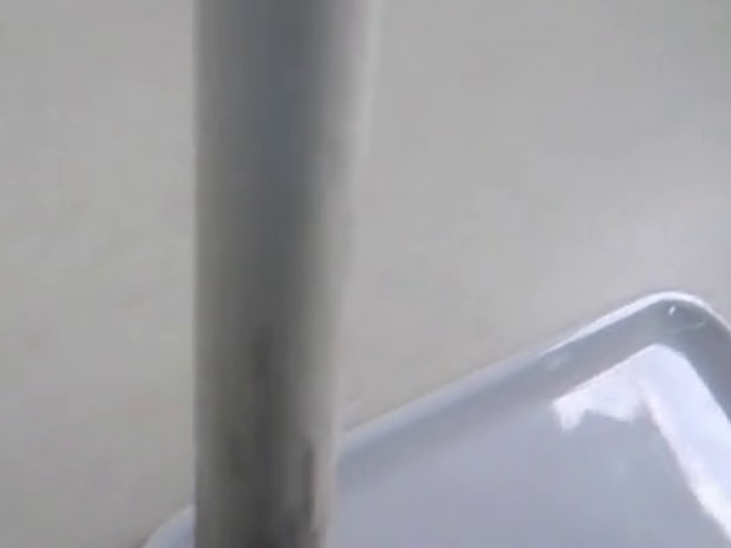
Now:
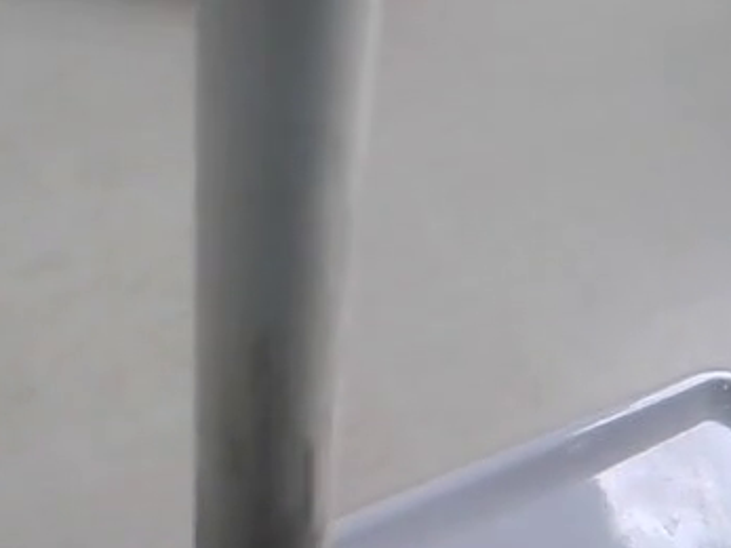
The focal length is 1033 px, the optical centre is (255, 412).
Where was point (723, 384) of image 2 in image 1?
[671, 306]
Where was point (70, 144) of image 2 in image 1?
out of view
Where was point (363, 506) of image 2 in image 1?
hidden
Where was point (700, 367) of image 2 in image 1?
[648, 290]
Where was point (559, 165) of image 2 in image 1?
[504, 79]
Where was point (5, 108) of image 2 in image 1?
out of view
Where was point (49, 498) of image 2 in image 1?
out of view
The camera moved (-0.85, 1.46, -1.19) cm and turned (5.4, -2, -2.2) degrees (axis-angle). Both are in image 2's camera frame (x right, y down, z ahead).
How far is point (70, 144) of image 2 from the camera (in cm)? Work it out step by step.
In image 1: out of view, so can't triangulate
Depth by eye ≈ 38.3 cm
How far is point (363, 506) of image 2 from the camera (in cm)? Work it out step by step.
In image 1: hidden, so can't triangulate
Depth by eye ≈ 34.6 cm
